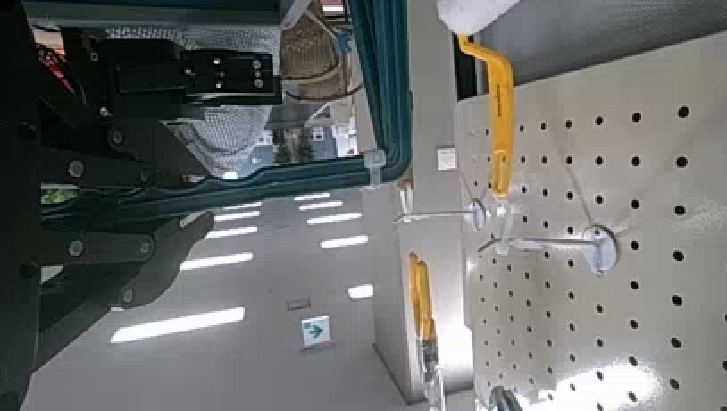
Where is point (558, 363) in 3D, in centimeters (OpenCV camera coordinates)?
(18.0, 14.7, 35.4)

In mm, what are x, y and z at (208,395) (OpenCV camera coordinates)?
(-1192, 1466, 2956)

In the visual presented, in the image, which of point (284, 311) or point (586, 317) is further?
point (284, 311)

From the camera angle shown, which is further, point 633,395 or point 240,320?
point 240,320

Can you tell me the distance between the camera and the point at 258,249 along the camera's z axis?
4088 mm

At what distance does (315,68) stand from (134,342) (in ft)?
9.848

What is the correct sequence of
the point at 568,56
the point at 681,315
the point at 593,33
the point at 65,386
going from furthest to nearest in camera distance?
the point at 65,386 → the point at 568,56 → the point at 593,33 → the point at 681,315

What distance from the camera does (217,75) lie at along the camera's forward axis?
0.764 feet

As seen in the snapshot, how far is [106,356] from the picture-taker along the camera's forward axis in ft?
10.752

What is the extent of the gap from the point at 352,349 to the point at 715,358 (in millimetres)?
3111

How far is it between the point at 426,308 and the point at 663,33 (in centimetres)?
31.7

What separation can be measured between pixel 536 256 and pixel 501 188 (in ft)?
0.466

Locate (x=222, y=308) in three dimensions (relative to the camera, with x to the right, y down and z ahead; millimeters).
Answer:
(-1287, 941, 3533)

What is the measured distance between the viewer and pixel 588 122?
0.287 meters

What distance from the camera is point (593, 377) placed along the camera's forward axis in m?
0.314

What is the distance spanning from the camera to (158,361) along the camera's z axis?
10.517 ft

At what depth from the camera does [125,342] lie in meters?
3.346

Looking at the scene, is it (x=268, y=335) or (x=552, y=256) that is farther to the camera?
(x=268, y=335)

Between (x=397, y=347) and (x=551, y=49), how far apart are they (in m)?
2.421

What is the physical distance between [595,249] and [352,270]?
354.9 centimetres

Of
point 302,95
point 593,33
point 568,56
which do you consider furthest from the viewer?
point 302,95

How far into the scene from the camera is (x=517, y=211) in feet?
1.258

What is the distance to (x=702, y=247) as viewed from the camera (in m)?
0.221
